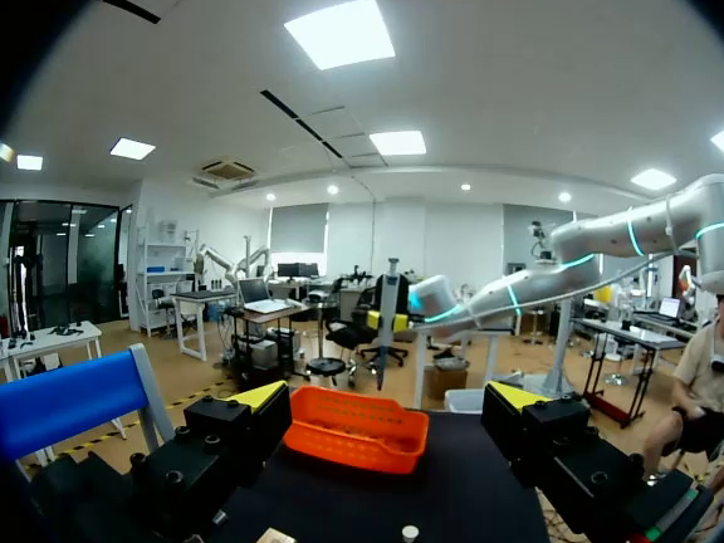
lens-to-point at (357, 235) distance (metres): 5.6
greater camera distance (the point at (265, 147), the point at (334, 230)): point at (334, 230)
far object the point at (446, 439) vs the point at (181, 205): point at (181, 205)
